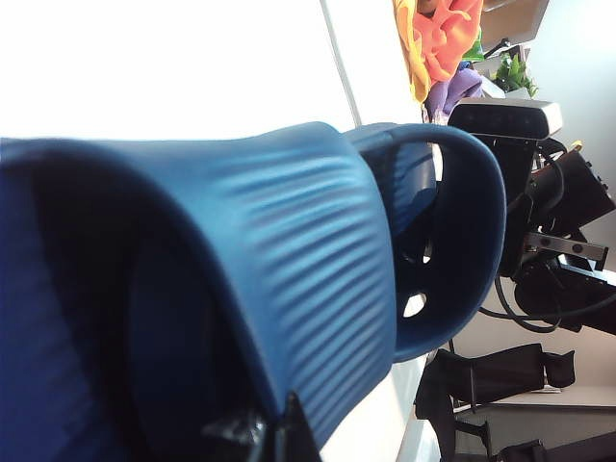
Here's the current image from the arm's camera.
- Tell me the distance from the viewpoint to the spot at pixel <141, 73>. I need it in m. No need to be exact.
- Somewhere near 0.17 m.
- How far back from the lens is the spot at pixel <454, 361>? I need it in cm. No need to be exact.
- Roughly 203 cm.
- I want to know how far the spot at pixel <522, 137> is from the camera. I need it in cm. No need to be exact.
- That's 31 cm.
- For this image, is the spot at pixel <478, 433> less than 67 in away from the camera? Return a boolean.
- false
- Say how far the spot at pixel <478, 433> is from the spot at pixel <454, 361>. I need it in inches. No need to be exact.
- About 17 in apart.
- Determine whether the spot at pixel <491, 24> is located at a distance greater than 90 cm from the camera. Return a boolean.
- true
